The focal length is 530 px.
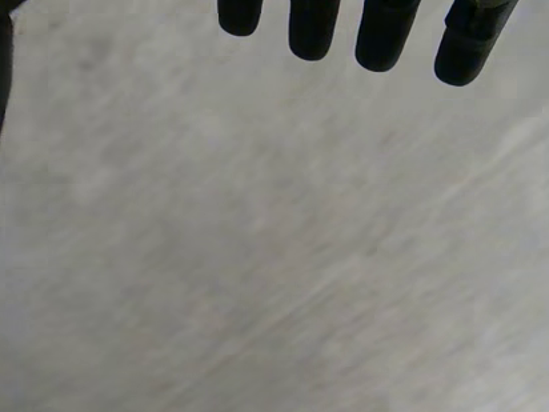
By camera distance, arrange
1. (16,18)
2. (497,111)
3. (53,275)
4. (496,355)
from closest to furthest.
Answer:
(16,18), (53,275), (497,111), (496,355)

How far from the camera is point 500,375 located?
41.14 inches

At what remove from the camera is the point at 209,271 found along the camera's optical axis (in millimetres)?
751

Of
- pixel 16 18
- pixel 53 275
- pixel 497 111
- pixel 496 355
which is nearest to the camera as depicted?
pixel 16 18

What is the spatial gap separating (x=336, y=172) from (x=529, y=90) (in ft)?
1.025

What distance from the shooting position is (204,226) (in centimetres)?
72.3

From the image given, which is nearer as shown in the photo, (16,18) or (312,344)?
(16,18)

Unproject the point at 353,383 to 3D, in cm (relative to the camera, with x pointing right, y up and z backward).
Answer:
(13.9, -31.4, -92.8)

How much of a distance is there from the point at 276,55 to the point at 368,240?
31.7cm

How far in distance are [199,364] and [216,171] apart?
1.039ft

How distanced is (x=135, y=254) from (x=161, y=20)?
30.0cm

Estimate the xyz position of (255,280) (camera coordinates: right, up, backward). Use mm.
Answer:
(-30, -112, -782)

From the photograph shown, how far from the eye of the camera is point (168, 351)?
779 millimetres

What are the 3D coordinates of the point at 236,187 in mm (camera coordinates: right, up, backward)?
(-53, 25, -718)

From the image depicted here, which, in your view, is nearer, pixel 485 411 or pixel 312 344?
pixel 312 344

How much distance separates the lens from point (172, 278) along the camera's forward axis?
0.736 metres

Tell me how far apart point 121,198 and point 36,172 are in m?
0.110

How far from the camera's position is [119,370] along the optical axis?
2.505ft

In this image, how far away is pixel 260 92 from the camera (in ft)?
2.238

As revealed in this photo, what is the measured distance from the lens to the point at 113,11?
59.0cm

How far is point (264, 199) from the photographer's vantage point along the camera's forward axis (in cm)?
73.8

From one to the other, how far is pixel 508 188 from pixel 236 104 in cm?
46.8

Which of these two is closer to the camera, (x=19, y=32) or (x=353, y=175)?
(x=19, y=32)
